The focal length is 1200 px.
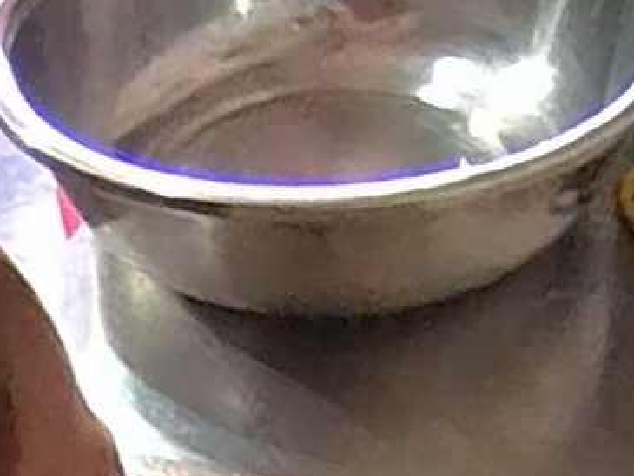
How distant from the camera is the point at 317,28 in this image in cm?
85.6

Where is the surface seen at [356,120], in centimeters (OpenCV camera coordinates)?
(2.9, -8.5, 87.1)

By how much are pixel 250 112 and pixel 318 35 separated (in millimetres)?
74

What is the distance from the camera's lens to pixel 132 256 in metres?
0.685

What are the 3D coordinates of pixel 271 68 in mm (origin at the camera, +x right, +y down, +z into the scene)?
(-33, -123, 869)

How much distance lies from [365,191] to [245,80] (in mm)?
323

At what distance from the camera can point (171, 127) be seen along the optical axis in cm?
87.0

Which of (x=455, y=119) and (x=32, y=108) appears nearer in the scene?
(x=32, y=108)

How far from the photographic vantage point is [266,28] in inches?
33.93

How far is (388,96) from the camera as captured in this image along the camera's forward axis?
0.874 meters

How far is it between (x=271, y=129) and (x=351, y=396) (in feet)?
0.892

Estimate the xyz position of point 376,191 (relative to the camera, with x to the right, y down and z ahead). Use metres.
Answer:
(0.028, -0.022, 0.561)

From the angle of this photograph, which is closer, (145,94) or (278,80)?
(145,94)

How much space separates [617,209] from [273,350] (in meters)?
0.241

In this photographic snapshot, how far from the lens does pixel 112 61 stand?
76.6 centimetres

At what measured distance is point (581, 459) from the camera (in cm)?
59.5

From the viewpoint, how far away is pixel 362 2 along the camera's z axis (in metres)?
0.849

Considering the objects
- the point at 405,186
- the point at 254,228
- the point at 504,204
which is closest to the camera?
the point at 405,186

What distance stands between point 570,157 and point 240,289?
196 mm

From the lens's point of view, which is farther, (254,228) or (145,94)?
(145,94)

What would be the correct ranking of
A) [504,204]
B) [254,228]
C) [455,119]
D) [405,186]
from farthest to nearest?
[455,119], [504,204], [254,228], [405,186]

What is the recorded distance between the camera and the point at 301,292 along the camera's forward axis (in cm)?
65.6

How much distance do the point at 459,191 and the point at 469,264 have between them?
16.4 centimetres
